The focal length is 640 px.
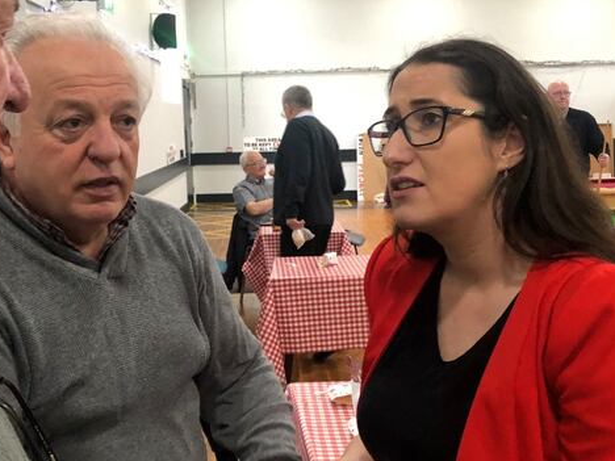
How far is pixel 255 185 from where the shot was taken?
577 centimetres

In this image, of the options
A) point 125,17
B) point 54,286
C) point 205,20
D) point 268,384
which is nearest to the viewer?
point 54,286

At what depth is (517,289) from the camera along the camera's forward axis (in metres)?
1.36

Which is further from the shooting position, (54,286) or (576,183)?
(576,183)

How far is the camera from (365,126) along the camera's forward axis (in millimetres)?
12001

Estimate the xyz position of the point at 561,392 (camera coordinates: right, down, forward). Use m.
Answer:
(0.45, 0.29, 1.19)

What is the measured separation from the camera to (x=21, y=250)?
1.06m

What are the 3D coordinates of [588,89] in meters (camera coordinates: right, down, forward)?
(4.97, -2.51, 11.97)

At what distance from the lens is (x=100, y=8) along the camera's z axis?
5.25 meters

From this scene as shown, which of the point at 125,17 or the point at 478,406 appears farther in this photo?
the point at 125,17

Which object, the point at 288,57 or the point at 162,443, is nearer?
the point at 162,443

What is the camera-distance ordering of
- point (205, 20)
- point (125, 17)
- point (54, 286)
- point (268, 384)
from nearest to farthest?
point (54, 286) → point (268, 384) → point (125, 17) → point (205, 20)

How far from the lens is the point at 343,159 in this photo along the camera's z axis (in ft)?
39.8

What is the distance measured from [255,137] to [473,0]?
14.9 feet

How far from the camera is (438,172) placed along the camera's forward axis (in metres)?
1.39

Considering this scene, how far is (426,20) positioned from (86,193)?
1146cm

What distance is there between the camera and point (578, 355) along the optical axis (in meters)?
1.17

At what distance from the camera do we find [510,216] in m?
1.40

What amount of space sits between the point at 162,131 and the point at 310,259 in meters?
4.88

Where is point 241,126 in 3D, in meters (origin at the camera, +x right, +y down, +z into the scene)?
(-1.25, -1.94, 12.01)

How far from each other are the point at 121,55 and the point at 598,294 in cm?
96

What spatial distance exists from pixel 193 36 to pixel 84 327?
11278 millimetres

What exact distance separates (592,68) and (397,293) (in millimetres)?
11749
